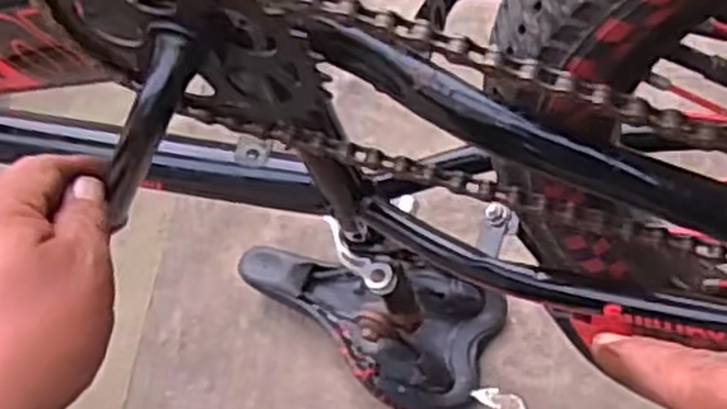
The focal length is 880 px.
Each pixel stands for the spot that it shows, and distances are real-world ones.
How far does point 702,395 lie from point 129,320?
65.8 cm

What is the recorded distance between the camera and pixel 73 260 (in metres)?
0.34

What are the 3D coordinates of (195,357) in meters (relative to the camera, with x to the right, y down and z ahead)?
(-0.142, 0.133, 0.806)

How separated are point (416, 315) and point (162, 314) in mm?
247

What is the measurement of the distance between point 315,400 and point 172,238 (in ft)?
0.68

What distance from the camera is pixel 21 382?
12.30 inches

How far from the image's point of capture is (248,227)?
85.0cm

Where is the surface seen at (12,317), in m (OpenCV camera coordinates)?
(-0.115, 0.037, 0.316)

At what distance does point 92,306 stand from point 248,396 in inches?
18.21

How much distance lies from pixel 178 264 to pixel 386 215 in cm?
37.4

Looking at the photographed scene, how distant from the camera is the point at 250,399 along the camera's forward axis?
0.79 meters

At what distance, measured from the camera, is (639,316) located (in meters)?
0.41

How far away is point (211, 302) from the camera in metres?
0.83

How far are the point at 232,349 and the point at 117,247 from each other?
146 millimetres

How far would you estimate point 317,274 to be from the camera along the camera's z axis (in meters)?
0.78

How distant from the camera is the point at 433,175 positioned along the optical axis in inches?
15.01

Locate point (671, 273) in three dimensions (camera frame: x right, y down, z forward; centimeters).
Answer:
(16.9, 3.8, 46.5)

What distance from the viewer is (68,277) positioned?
0.34 metres
